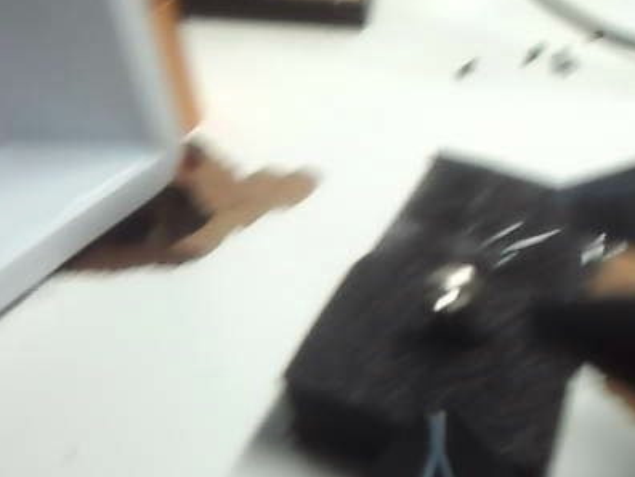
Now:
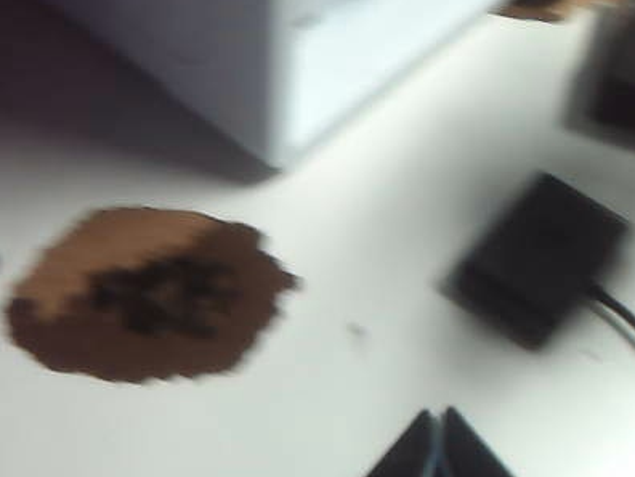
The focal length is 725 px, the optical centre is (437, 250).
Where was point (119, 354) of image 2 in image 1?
out of view
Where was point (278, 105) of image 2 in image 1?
out of view
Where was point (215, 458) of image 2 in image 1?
out of view
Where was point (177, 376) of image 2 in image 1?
out of view
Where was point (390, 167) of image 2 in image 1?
out of view
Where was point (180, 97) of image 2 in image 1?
out of view
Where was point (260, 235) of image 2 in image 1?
out of view
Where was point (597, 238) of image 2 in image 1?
out of view
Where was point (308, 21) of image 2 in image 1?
out of view
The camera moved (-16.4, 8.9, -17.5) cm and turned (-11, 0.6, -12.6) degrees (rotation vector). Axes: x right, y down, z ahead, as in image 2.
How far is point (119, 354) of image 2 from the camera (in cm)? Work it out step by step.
In image 1: out of view, so can't triangulate
Estimated depth ~ 27.8 cm
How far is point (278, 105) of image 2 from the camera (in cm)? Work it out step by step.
In image 1: out of view, so can't triangulate
Estimated depth ~ 29.0 cm
